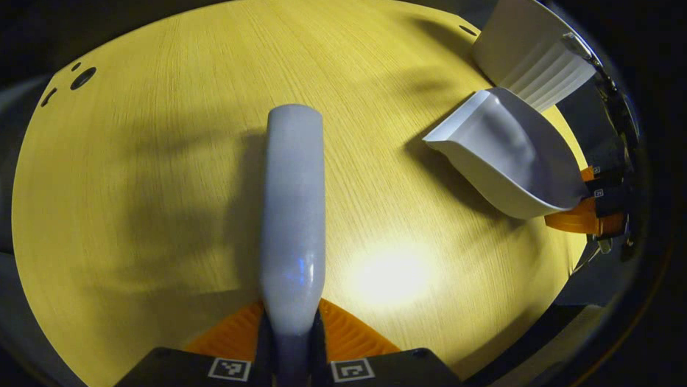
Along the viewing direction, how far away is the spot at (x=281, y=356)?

0.09 meters

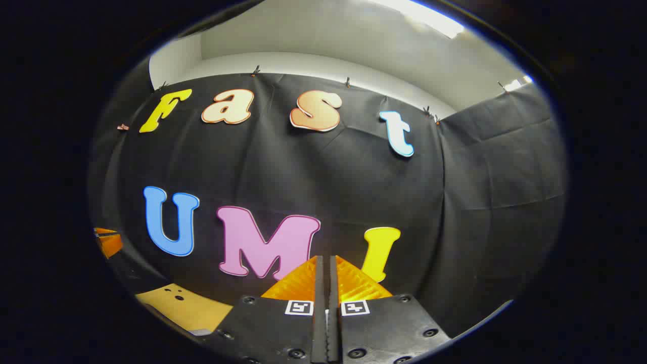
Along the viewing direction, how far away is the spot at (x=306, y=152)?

0.53 meters

